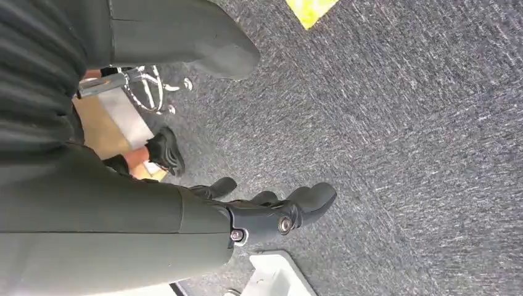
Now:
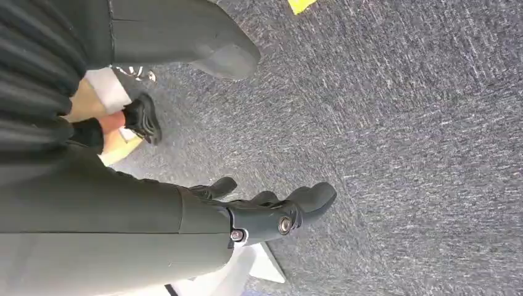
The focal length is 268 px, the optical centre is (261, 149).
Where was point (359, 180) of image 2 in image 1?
[393, 191]
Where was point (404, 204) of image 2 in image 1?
[449, 213]
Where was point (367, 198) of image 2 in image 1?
[405, 210]
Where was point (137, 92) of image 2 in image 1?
[158, 127]
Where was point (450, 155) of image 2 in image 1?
[495, 152]
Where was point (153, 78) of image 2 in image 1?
[173, 111]
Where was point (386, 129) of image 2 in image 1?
[416, 132]
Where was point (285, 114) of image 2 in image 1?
[306, 130]
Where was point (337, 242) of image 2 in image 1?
[377, 262]
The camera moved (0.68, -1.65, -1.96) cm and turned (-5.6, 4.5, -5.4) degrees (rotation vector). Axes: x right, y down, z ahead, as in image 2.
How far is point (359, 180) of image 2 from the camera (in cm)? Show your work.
In image 1: (393, 191)
Lens distortion: small
Corrected for the turn = (393, 191) rotated by (5.6, -4.5, 5.4) degrees = (363, 174)
Disparity in y = 174 - 180 = -6 px, too small to triangulate
Estimated depth: about 72.0 cm
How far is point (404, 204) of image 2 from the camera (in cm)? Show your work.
In image 1: (449, 213)
Lens distortion: small
Corrected for the turn = (449, 213) rotated by (5.6, -4.5, 5.4) degrees = (411, 199)
Disparity in x = 411 - 404 = 7 px, too small to triangulate
Estimated depth: about 67.1 cm
